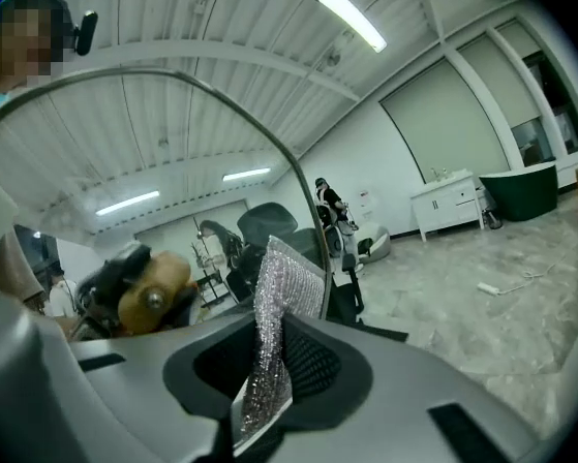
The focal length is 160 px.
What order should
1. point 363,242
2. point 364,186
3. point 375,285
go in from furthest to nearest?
point 364,186
point 363,242
point 375,285

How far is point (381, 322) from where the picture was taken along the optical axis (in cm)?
113.6

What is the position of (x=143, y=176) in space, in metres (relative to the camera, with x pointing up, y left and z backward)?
(0.969, 2.405, -1.917)

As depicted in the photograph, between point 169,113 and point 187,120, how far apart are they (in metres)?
0.29

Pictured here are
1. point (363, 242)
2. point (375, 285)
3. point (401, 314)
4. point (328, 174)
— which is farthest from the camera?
point (328, 174)

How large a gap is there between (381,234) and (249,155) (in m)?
3.03

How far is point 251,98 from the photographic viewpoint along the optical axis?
5.954ft

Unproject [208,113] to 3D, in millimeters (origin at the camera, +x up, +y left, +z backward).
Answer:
(1647, 1063, -1700)

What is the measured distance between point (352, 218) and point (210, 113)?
3.35 m

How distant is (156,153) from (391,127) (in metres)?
4.02

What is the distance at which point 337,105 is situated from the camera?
2700 mm

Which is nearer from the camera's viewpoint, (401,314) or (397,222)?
(401,314)

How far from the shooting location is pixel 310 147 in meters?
3.76

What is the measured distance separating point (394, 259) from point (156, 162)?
13.362 ft

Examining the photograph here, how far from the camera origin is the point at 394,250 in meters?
2.41

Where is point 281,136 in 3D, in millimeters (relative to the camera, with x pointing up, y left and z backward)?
(2067, 128, -3146)

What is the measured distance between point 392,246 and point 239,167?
3.73 meters

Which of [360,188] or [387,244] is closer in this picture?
[387,244]

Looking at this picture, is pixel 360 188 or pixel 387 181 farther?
pixel 360 188

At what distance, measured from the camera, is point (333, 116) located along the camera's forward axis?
2908 millimetres

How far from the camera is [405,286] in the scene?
1417 millimetres

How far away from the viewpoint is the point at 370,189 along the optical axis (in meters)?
3.02

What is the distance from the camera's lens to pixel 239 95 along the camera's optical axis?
1672 millimetres
